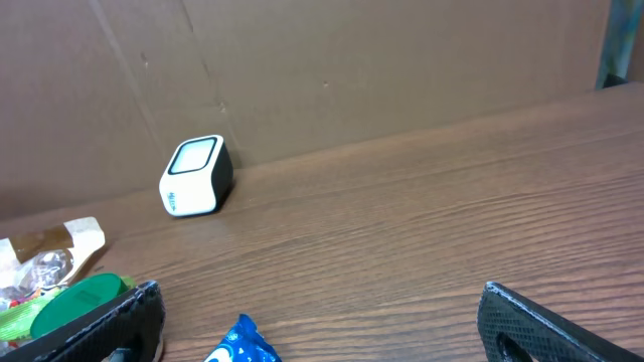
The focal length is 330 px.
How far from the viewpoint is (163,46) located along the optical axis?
548 mm

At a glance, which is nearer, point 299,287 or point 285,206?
point 299,287

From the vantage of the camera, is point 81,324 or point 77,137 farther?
point 77,137

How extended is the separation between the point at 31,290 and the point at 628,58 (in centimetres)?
98.4

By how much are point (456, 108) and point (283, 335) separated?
495 mm

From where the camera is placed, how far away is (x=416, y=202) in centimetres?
41.4

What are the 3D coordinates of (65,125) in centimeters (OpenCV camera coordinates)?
(-48.1, -10.3, 61.4)

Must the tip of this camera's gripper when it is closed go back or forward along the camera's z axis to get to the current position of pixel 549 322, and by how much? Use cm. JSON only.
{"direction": "back", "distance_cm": 2.6}

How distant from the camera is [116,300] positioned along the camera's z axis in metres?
0.08

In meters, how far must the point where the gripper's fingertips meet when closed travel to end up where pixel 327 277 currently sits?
0.25

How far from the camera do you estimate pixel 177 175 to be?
0.50 m

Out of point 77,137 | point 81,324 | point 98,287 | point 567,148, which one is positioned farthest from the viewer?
point 77,137

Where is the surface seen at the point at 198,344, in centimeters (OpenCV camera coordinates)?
(-11.2, 15.3, 30.1)

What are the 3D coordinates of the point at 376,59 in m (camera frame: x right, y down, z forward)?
(0.098, -0.204, 0.556)

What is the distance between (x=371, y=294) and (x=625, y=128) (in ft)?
1.45

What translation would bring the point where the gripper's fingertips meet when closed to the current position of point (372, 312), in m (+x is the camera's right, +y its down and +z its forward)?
(0.048, 0.083, 0.193)

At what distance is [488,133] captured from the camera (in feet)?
1.74

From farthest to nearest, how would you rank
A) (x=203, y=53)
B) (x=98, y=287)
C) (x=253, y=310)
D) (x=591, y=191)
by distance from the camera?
(x=203, y=53)
(x=591, y=191)
(x=253, y=310)
(x=98, y=287)

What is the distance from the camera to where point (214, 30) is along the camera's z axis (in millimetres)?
536

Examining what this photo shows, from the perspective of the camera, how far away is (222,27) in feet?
1.75

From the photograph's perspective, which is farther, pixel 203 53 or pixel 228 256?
pixel 203 53

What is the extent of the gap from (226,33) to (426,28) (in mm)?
329

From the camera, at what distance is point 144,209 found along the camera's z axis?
0.58 metres

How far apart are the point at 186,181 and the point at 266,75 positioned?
22.8cm

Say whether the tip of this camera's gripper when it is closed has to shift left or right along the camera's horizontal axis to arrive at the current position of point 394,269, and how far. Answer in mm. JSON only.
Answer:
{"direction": "right", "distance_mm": 76}

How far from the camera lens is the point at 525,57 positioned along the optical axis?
55.2cm

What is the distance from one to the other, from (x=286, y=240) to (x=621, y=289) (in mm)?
318
